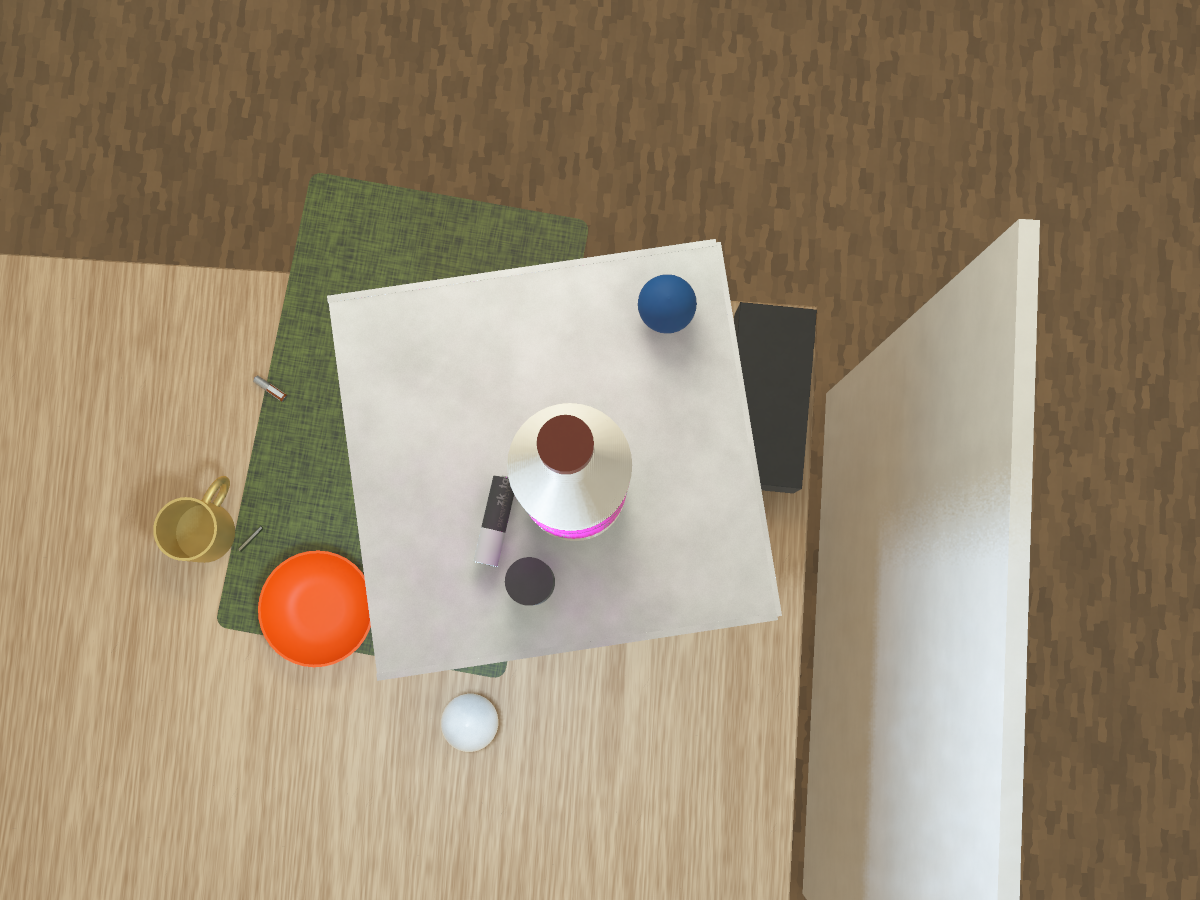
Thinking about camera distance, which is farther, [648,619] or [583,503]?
[648,619]

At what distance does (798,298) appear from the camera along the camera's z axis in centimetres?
238.7

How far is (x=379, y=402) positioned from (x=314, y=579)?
65.9 cm

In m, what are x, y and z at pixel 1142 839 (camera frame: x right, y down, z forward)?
(0.920, 0.661, 2.284)

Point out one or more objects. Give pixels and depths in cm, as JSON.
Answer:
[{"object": "mug", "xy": [196, 526], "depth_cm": 162.2}, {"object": "bottle", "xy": [570, 470], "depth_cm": 70.1}]

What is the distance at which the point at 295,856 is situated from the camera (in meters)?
1.58

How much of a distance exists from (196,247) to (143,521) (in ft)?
2.96

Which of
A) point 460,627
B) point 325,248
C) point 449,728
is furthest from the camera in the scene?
point 325,248

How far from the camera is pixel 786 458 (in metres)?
1.57

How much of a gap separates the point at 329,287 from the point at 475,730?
1.862 ft

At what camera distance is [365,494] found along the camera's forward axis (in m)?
1.00

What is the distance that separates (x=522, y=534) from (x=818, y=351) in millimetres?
1466

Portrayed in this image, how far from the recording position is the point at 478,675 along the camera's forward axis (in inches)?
63.31

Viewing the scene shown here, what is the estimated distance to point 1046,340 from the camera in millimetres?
2379

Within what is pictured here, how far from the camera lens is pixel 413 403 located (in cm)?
100.9

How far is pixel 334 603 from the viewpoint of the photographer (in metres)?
1.61

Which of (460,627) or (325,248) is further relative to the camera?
(325,248)

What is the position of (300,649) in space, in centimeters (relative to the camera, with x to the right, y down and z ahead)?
(-35.4, 23.6, 159.4)
